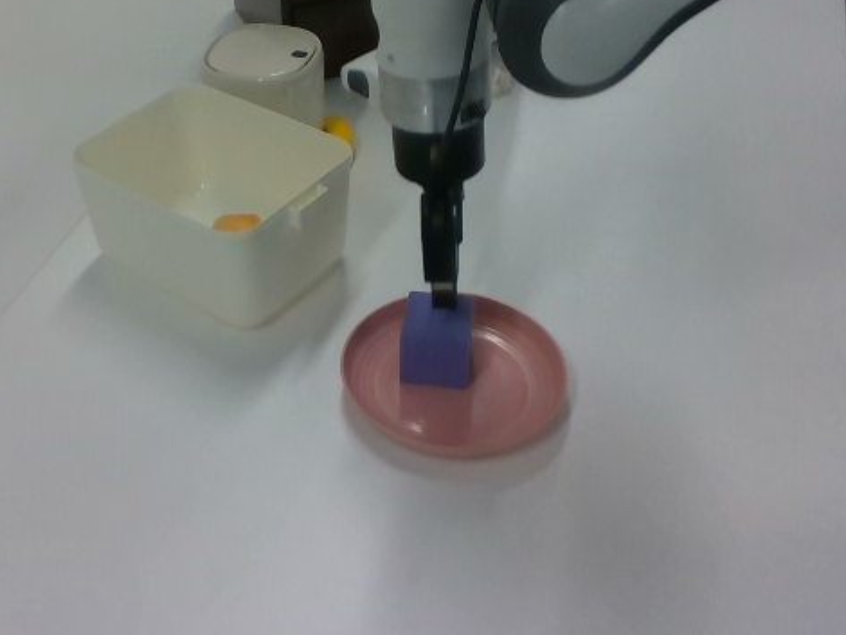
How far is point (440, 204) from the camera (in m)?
0.890
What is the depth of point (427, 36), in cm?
80.2
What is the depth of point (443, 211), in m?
0.886
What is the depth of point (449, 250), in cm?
87.2
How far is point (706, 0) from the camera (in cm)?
71.6
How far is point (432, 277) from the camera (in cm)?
88.7
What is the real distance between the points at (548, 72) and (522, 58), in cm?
1.9
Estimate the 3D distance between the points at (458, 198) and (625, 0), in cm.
25.0
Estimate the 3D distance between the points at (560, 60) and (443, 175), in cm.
18.0
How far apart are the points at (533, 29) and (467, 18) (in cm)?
9.2
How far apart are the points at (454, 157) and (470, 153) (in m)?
0.015
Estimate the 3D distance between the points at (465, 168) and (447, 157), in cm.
2.0
